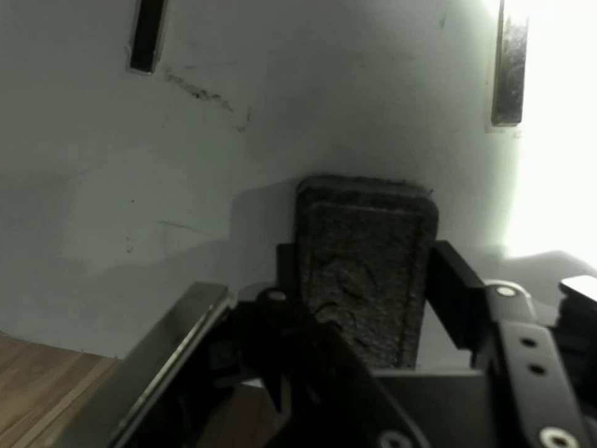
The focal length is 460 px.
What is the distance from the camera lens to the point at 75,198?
0.199 metres

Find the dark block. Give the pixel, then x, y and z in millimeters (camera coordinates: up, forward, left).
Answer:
(364, 242), at (-7, 169, -24)

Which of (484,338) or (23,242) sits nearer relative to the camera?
(484,338)

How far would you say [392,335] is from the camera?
17.2 centimetres

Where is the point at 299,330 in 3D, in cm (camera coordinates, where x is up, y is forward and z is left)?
(-2.3, 10.1, 0.0)

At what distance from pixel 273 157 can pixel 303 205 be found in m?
0.029

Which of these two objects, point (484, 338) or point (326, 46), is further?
point (326, 46)

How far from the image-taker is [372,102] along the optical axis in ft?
0.584

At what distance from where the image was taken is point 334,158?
7.24 inches

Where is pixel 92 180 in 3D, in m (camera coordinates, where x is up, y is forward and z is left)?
(0.019, 0.196, 0.089)

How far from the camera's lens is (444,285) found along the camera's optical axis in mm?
151

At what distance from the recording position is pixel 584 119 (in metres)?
0.173

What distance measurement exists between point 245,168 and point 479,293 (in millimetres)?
102

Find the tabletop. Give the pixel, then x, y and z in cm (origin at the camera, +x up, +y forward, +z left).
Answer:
[106, 137], at (3.7, 19.1, 8.1)

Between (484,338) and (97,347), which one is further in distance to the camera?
(97,347)

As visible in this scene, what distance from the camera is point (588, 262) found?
7.27 inches

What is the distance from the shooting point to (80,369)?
0.638 metres

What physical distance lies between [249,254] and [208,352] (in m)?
0.091

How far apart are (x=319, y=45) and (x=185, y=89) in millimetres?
56
